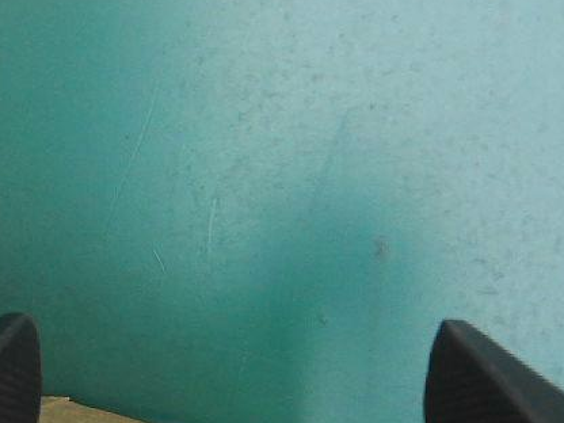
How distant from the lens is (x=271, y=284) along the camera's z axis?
0.944 ft

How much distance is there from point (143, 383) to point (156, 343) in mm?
18

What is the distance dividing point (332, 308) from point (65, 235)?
123 mm

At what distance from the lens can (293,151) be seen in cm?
28.5

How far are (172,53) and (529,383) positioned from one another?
227 mm

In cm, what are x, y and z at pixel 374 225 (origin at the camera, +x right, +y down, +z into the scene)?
(3.8, 0.6, 28.3)

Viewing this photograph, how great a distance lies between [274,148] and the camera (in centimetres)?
28.6

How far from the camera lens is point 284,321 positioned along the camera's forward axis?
0.943 ft

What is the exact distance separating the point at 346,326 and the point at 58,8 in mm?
190

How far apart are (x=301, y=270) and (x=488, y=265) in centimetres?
7.5

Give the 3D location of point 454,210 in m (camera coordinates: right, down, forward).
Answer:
(0.070, 0.000, 0.279)

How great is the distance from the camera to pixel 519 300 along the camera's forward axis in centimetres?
27.7

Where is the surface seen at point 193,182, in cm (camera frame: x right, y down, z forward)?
(-3.9, -1.3, 29.0)

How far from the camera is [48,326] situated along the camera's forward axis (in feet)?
0.98

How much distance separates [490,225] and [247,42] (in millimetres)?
126

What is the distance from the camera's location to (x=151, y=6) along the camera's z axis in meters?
0.29

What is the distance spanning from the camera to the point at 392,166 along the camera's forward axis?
0.28 meters

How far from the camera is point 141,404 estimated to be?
295 millimetres
